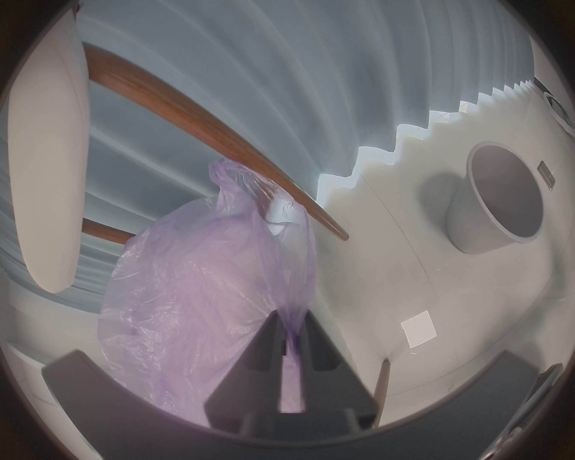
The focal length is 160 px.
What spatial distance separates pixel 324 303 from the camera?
0.474 meters

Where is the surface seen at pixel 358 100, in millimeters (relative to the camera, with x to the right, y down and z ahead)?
(198, -366, 329)

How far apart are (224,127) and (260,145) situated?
26.0 cm

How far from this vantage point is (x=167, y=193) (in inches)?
14.20

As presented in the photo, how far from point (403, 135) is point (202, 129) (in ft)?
2.440

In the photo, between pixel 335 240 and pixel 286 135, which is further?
pixel 335 240

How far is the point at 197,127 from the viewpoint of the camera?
0.331 ft

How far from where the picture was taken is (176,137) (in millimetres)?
272

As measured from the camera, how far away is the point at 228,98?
24.6cm

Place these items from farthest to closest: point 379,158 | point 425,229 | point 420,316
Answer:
point 379,158 → point 425,229 → point 420,316

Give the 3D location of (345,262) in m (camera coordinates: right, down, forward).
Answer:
(0.191, 0.106, 0.490)

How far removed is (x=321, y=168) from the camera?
19.86 inches

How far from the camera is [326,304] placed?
469mm

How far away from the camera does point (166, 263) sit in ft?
0.503

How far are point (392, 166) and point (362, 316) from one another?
54.9 cm

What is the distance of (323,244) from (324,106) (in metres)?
0.431

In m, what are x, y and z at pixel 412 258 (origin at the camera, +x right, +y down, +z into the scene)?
(0.373, 0.082, 0.382)

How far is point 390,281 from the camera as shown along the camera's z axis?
0.396m

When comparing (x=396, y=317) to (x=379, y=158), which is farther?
(x=379, y=158)

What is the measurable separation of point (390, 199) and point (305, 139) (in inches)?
13.90

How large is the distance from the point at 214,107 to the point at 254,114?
0.094 m

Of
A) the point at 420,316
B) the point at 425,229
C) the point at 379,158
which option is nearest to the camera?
the point at 420,316
